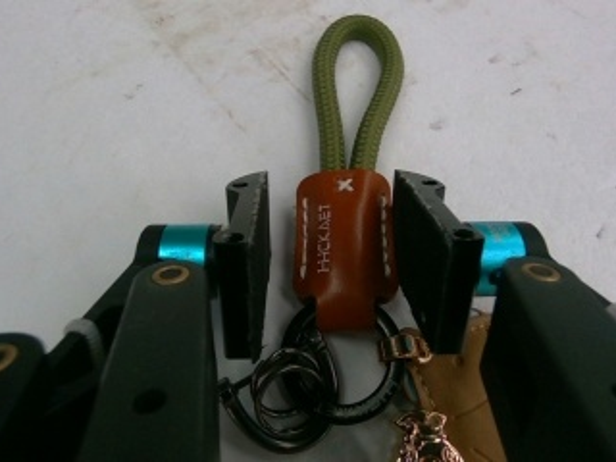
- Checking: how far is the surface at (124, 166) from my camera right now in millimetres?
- Close to 115 millimeters.
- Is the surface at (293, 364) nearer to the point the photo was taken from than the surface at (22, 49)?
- Yes
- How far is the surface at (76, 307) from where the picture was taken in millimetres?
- Maybe 98 millimeters.
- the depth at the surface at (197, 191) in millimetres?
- The camera is 113 millimeters from the surface at (197, 191).
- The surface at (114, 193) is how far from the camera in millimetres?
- About 111 millimeters.
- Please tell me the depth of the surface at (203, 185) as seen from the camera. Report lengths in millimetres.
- It's roughly 114 millimeters from the lens.
